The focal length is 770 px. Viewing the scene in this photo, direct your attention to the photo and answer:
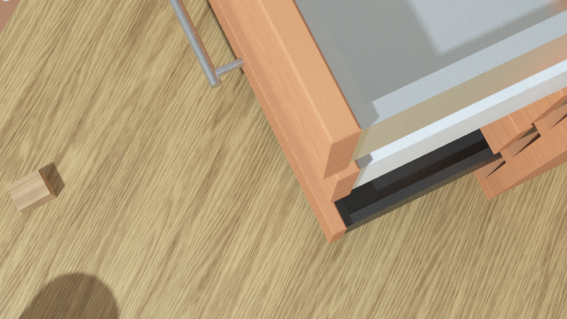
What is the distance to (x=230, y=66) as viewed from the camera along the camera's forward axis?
0.672 meters

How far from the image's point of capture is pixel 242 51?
644 millimetres

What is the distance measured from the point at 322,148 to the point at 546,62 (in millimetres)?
110

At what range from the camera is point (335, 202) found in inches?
24.73

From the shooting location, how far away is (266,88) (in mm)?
637

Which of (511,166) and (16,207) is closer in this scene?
(511,166)

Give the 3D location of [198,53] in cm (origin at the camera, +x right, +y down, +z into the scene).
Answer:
(-7.4, -9.2, 67.3)

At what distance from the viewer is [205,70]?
0.670 m

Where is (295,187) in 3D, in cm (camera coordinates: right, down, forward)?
(1.1, 2.5, 70.6)

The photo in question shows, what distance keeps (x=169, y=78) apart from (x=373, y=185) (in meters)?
0.216

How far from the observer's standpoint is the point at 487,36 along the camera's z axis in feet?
1.127

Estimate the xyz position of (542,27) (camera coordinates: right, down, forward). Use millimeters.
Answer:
(97, -49, 288)

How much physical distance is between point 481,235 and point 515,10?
382 millimetres

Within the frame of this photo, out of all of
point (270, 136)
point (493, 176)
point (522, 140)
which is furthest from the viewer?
point (270, 136)

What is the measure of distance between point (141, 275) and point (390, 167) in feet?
1.145

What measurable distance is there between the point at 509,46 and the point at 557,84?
0.444ft

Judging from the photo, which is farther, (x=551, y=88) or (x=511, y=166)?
(x=511, y=166)

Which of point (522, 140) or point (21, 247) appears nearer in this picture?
point (522, 140)

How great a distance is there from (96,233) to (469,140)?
1.137 feet

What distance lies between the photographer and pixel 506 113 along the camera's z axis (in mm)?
423

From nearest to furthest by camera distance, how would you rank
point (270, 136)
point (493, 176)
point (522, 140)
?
point (522, 140)
point (493, 176)
point (270, 136)

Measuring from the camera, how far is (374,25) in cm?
34.5

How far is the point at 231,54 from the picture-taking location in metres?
0.733
